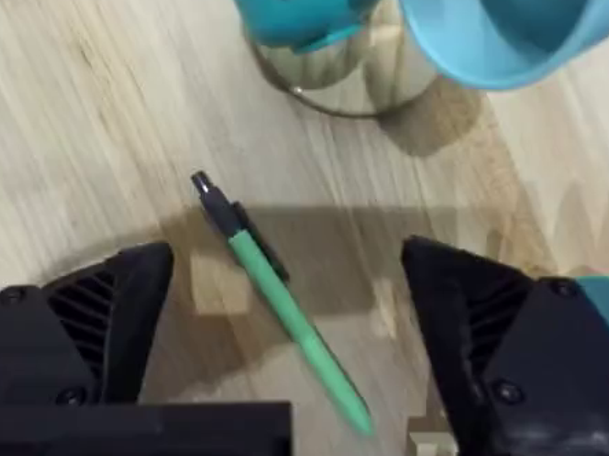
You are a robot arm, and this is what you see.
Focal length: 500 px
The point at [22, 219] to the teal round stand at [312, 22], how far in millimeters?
Approx. 156mm.
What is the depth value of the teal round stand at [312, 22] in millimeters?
Approx. 164mm.
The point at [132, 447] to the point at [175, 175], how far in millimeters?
Approx. 147mm.
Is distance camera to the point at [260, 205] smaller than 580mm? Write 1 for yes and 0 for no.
1
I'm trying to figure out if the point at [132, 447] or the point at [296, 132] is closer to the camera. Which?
The point at [132, 447].
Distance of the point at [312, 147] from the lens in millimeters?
Approx. 239mm.
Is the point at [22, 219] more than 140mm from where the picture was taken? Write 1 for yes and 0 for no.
1
